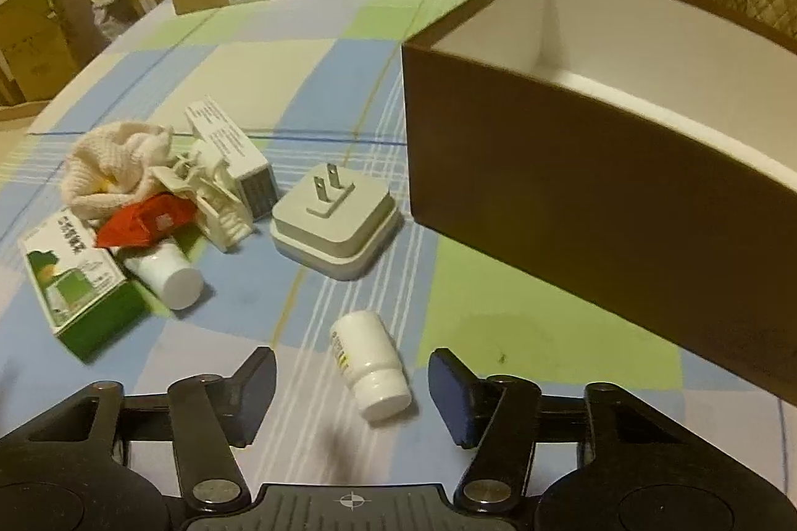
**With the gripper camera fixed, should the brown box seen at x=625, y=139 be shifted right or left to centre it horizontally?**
left

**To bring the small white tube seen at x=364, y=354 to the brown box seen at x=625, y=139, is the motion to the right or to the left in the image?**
right

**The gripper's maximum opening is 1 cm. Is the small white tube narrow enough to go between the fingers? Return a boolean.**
false

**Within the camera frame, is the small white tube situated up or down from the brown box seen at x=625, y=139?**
down

